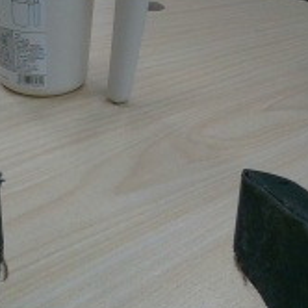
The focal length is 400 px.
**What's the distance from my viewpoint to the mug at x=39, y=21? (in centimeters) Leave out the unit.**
24.5

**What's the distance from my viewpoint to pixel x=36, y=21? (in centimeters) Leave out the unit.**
24.5

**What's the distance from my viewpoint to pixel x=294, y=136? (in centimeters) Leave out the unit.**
29.2

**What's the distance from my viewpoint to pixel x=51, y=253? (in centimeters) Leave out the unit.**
16.8

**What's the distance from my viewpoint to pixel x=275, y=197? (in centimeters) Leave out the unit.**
8.8

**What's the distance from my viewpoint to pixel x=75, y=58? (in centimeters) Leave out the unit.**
27.5

